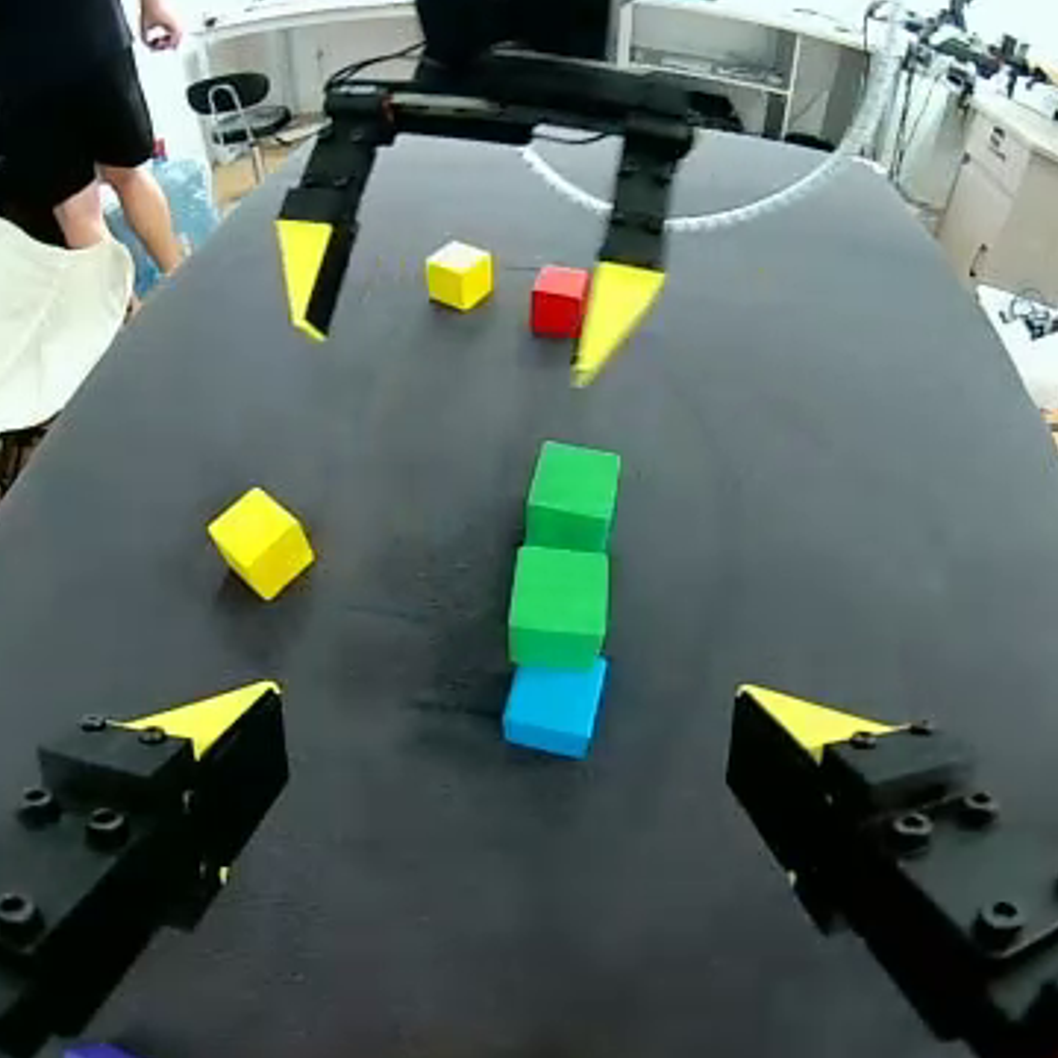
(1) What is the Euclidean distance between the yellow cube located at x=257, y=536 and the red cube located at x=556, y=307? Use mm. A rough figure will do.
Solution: Approximately 214 mm
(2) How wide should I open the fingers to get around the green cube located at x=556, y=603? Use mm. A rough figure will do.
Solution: Approximately 31 mm
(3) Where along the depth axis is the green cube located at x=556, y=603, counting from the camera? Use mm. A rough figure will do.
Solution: Approximately 194 mm
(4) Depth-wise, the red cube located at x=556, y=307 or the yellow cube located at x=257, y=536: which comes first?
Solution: The yellow cube
